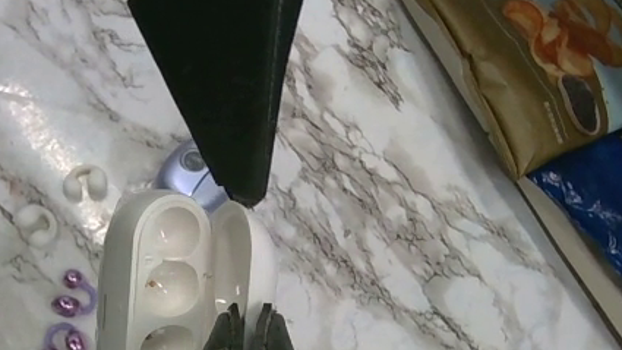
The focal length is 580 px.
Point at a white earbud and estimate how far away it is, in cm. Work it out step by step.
Pixel: (95, 179)
Endpoints: (63, 183), (107, 183)
Size in the image = 107 − 63 = 44 px
Real size ≈ 2.8 cm
Distance = focal length × real size / size in the image = 580 × 2.8 / 44 = 36.9 cm
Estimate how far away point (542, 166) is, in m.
0.45
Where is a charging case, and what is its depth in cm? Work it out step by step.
Pixel: (177, 265)
Endpoints: (98, 304), (259, 310)
Size in the image = √((259 − 98)² + (310 − 304)²) = 161 px
Real size ≈ 4.3 cm
Distance = focal length × real size / size in the image = 580 × 4.3 / 161 = 15.5 cm
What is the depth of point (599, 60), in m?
0.45
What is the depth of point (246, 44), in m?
0.16
